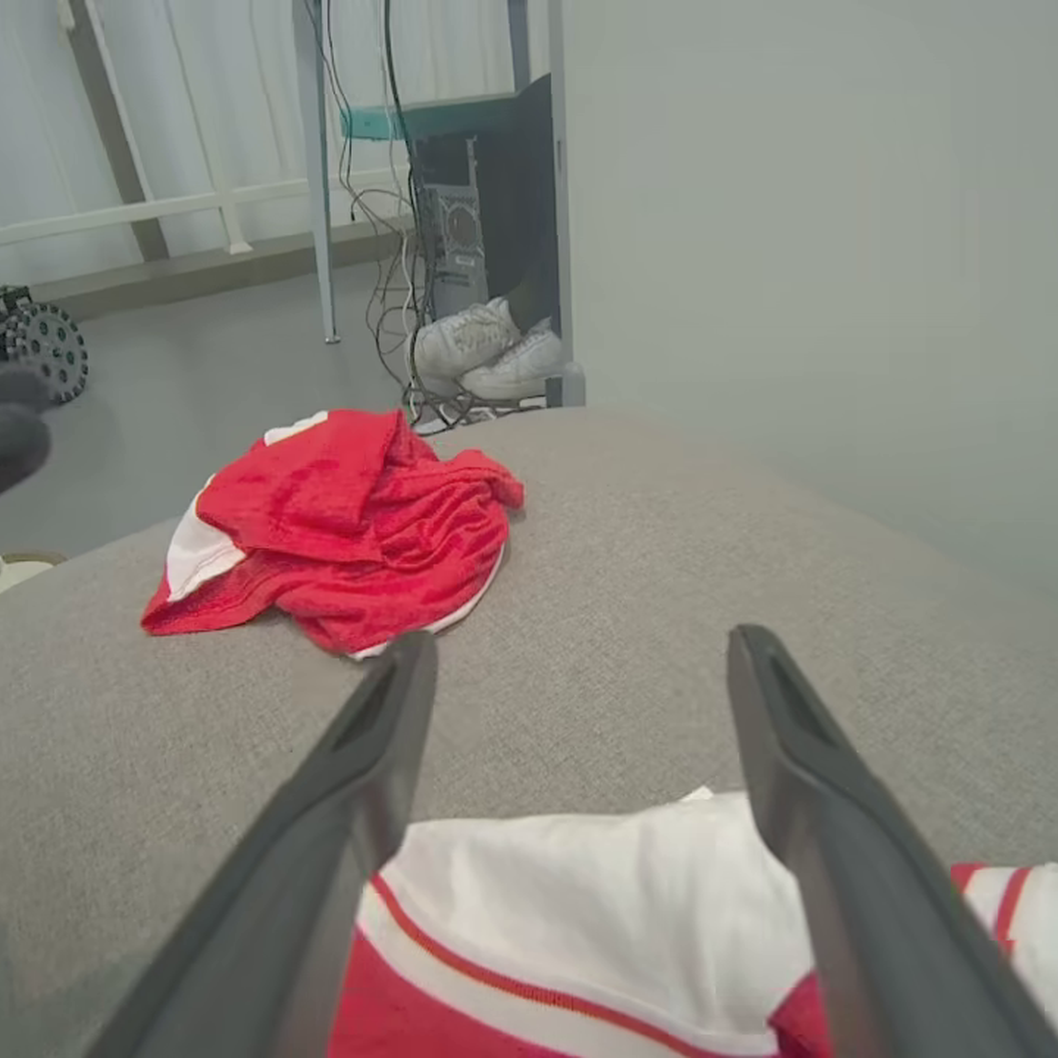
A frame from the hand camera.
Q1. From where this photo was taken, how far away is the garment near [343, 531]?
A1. The estimated depth of the garment near [343, 531] from the camera is 35.3 centimetres.

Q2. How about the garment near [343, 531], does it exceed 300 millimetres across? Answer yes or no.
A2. No.

